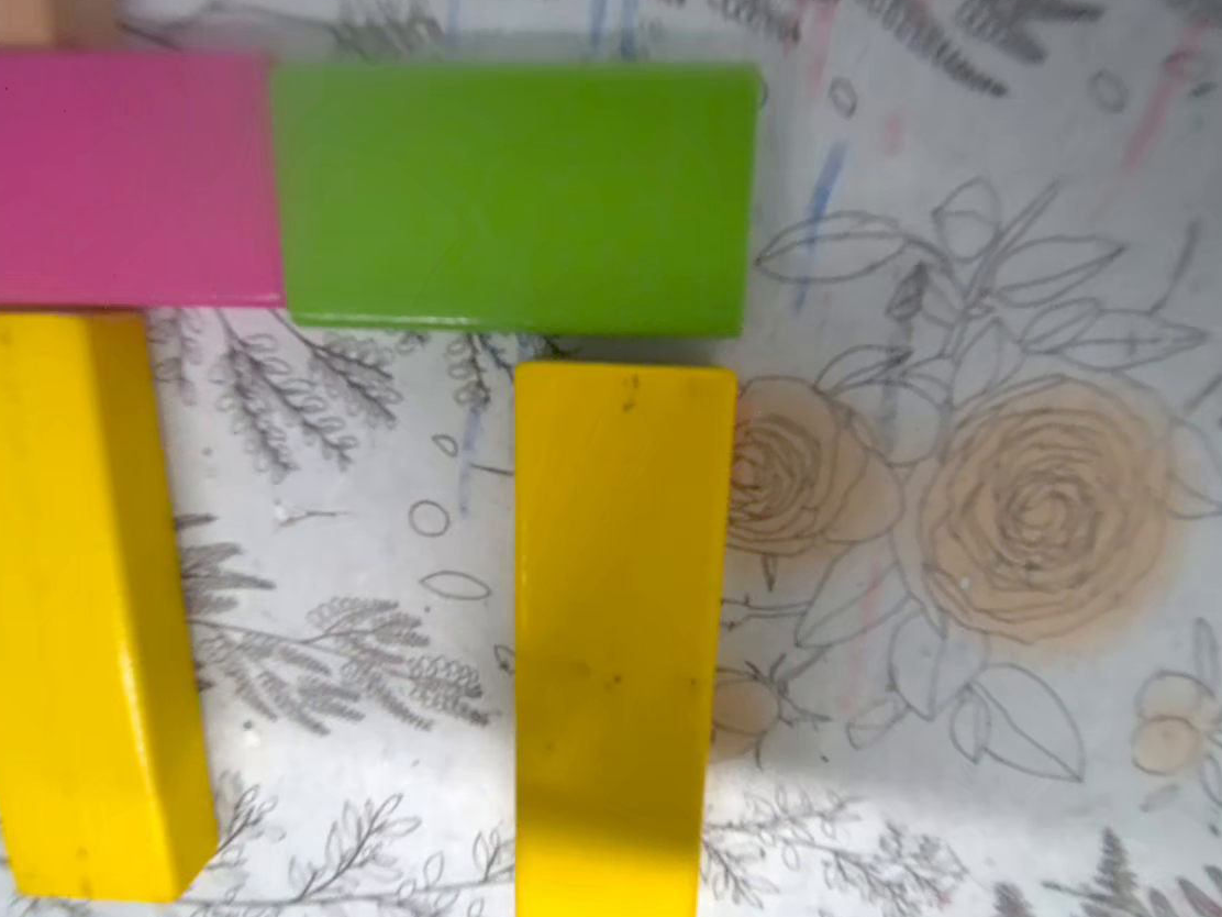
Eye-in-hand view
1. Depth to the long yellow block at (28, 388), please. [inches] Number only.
4.1
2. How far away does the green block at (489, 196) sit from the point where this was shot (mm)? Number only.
95
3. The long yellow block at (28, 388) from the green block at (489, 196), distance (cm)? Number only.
7.1
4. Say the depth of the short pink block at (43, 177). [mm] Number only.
96
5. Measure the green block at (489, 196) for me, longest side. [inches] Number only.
2.4
